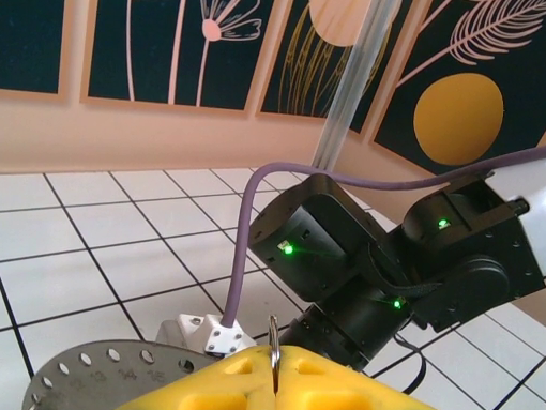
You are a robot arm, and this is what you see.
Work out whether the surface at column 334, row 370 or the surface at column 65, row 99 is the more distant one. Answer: The surface at column 65, row 99.
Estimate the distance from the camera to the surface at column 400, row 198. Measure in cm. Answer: 92.7 cm.
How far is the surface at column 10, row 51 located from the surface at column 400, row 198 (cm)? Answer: 75.4 cm.
